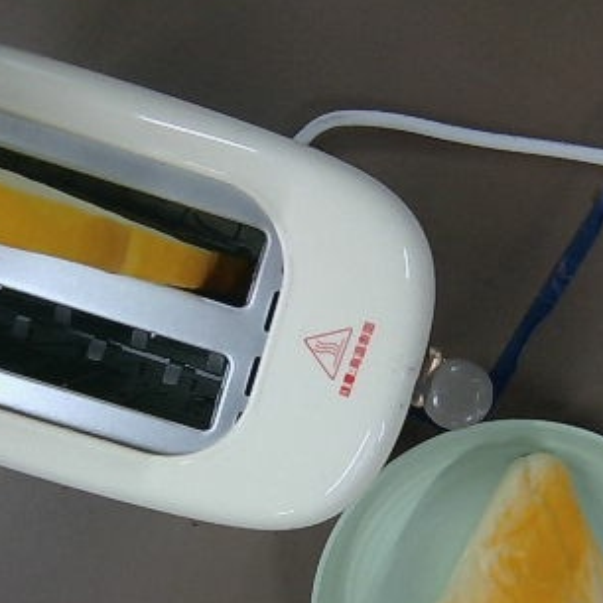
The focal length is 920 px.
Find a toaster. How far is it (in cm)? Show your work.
Position in the image: (225, 381)
Edge pixels: (24, 472), (141, 88)
Size in the image = √((141 − 24)² + (472 − 88)²) = 401 px
Physical size ≈ 12.7 cm
Depth = focal length × physical size ÷ size in the image = 920 × 12.7 ÷ 401 = 29.1 cm
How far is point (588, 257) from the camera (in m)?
0.438
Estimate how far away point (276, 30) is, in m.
0.428
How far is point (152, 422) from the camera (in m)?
0.297
